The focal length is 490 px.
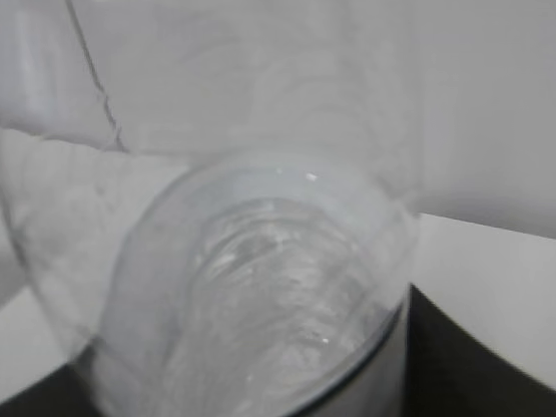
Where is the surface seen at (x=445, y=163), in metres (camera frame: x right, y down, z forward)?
(0.118, -0.032, 0.346)

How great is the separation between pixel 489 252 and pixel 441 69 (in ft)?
0.400

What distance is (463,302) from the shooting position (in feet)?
0.966

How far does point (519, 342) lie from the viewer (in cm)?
26.7

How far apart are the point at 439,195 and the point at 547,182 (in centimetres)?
7.2

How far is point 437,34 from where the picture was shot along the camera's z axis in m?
0.294

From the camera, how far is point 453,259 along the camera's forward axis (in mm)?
323

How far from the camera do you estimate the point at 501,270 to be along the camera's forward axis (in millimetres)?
309

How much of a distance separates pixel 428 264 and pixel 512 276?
0.050 m

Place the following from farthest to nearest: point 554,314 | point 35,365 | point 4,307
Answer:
point 4,307, point 35,365, point 554,314

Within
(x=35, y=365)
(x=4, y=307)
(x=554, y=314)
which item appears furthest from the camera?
(x=4, y=307)

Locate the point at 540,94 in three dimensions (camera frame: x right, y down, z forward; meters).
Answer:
(0.154, -0.067, 0.287)

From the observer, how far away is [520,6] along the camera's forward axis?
0.867ft

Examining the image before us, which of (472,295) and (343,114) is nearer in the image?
(472,295)

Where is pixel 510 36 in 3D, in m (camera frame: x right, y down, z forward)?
(0.132, -0.097, 0.276)

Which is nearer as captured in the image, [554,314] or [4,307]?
[554,314]

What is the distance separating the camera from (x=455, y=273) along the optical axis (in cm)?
31.3

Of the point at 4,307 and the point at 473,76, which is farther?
the point at 4,307

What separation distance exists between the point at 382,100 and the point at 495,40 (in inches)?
3.14

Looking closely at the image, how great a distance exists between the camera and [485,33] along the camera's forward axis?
281 mm

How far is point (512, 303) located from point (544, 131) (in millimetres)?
106

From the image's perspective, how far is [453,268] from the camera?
316 mm

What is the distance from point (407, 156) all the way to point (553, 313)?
13.5 centimetres
